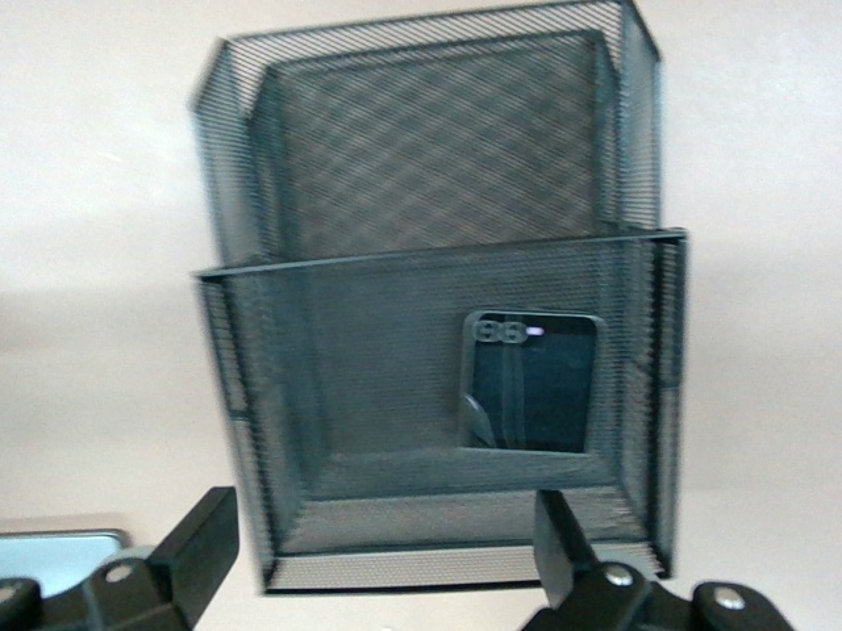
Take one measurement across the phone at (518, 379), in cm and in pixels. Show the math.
Real span: about 7.3 cm
Endpoints: (462, 376), (592, 384)
Span in the image = sqrt((592 - 462)^2 + (384 - 376)^2) = 130 px
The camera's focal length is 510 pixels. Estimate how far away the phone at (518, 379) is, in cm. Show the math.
Distance = focal length * real span / span in the image = 510 * 7.3 / 130 = 28.6 cm
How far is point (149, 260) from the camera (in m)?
0.42
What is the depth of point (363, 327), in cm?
41.4
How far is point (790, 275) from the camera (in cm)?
39.0
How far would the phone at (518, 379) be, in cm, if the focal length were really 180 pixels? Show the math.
Distance = focal length * real span / span in the image = 180 * 7.3 / 130 = 10.1 cm
